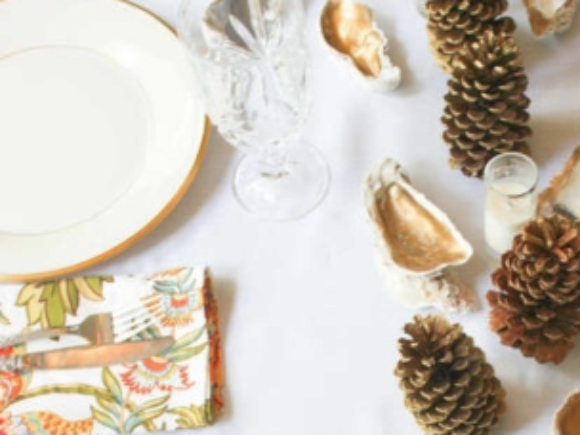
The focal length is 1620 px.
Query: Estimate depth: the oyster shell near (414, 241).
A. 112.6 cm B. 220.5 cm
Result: A
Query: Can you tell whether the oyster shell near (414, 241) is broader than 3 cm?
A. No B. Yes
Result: B
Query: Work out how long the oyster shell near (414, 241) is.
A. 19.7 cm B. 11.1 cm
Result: B
